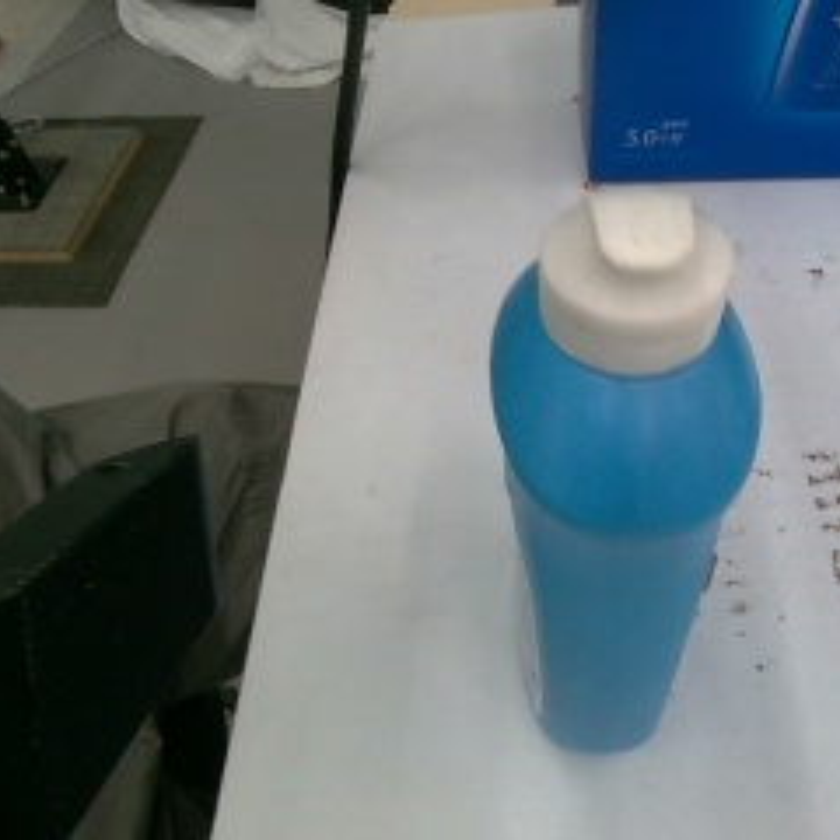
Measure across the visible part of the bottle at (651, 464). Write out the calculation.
Physical size: about 4.5 cm
Endpoints: (510, 483), (753, 452)
Size in the image = sqrt((753 - 510)^2 + (483 - 452)^2) = 245 px
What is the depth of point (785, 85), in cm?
39.3
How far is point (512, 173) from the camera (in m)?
0.46
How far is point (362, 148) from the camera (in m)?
0.48
